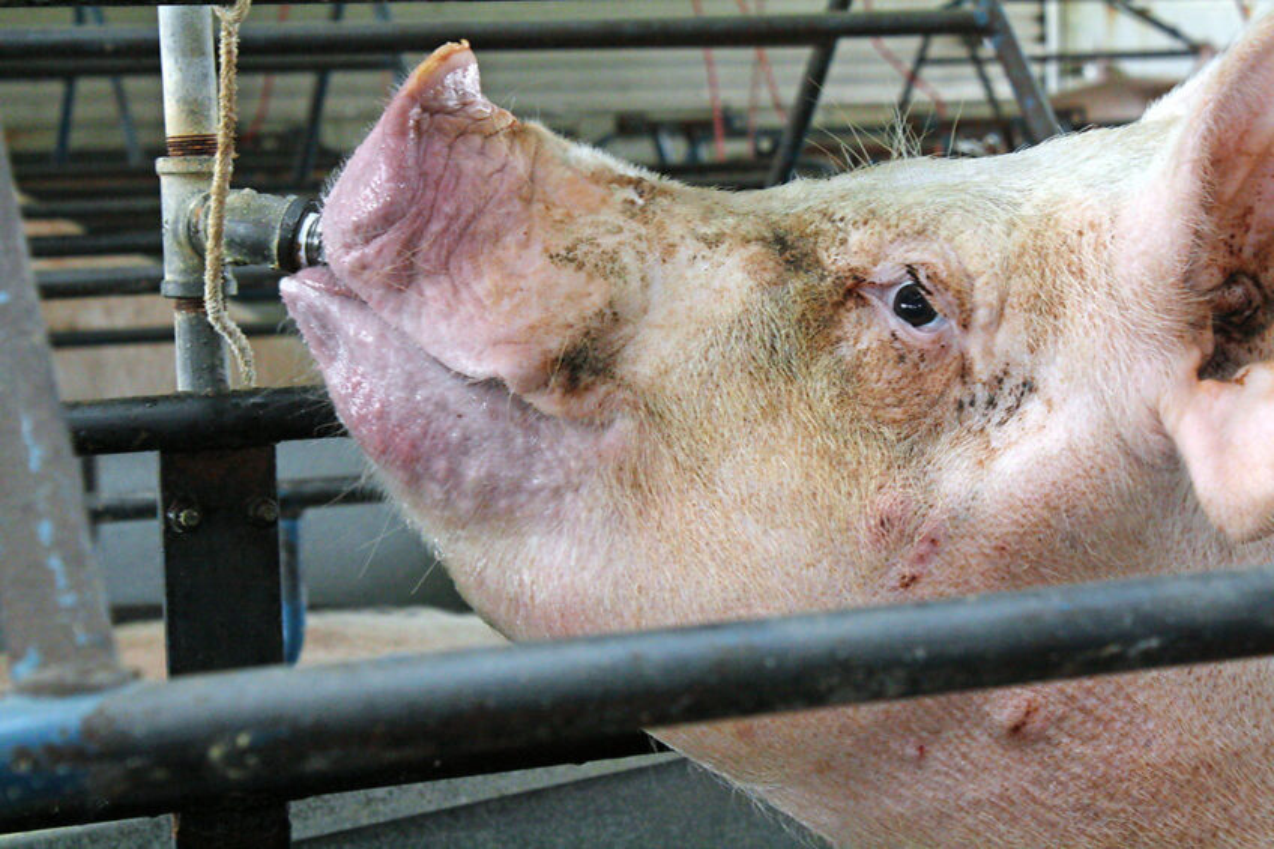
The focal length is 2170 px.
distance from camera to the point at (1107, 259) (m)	1.33
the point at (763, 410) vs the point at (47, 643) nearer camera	point at (47, 643)
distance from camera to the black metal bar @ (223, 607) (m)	1.43
